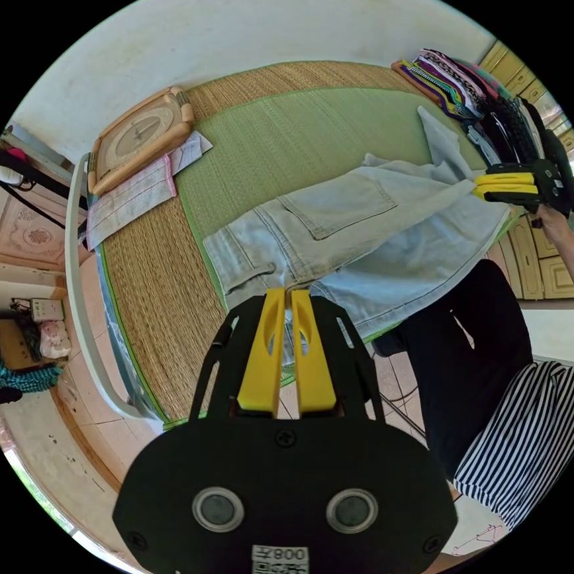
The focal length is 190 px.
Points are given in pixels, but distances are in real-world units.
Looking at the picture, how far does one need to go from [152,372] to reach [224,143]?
52.8cm

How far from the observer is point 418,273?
31.7 cm

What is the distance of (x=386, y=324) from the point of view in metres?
0.312

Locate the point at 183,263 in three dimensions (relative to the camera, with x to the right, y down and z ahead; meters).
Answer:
(-0.199, -0.046, 0.329)

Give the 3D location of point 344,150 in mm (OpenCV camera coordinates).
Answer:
(131, -315, 355)

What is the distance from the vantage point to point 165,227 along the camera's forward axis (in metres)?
0.335

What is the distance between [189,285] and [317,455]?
349 mm

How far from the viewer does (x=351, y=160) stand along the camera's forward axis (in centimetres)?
35.2

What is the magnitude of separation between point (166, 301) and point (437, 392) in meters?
0.626

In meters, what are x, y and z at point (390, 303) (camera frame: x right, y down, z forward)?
(0.193, 0.029, 0.315)

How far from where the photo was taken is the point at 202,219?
0.335 metres

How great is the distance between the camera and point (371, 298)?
31.7 centimetres

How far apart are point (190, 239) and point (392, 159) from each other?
1.643 ft

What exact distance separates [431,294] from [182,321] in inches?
19.34

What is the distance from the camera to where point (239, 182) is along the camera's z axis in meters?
0.343

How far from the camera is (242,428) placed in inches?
1.84

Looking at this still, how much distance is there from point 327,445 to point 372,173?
45.8 centimetres

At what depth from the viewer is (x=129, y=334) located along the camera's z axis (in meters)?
0.306
